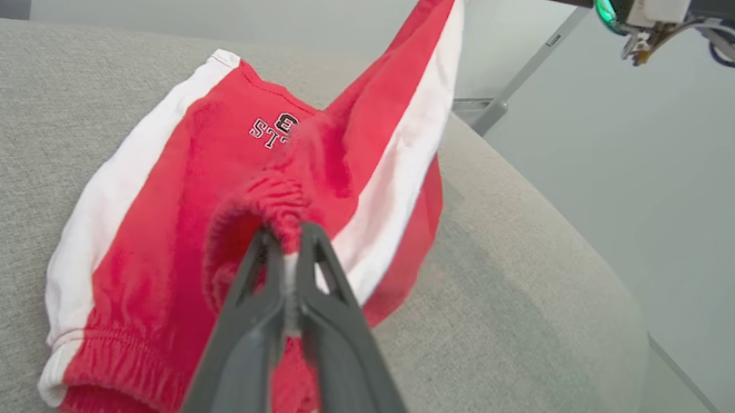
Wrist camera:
Is the cloth at pixel (x=154, y=237) less than 0.3 m out from the lens? Answer yes or no.
Answer: Yes
Is the spot at (x=452, y=252) more distant from the camera than 0.8 m? Answer yes or no.
Answer: No
Please give distance of the cloth at pixel (x=154, y=237) from the spot at (x=452, y=252). Measure in m. Roughly is fine. Use a full sentence.
Answer: The cloth at pixel (x=154, y=237) and the spot at (x=452, y=252) are 0.26 m apart.
Check whether the spot at (x=361, y=43) lies at a greater depth than the spot at (x=535, y=44). Answer yes or no.
Answer: No
The spot at (x=93, y=125) or the spot at (x=593, y=54), farther from camera? Use a full sentence.
Answer: In terms of distance to the camera, between the spot at (x=93, y=125) and the spot at (x=593, y=54) the larger belongs to the spot at (x=593, y=54).
Between the spot at (x=535, y=44) and the spot at (x=93, y=125), what's the distance? Measure in m. Roughly is fine. Use a full sentence.
Answer: The Euclidean distance from the spot at (x=535, y=44) to the spot at (x=93, y=125) measures 1.33 m.
Is the gap between the camera and the spot at (x=515, y=136) smaller than 0.7 m? Answer yes or no.
Answer: No
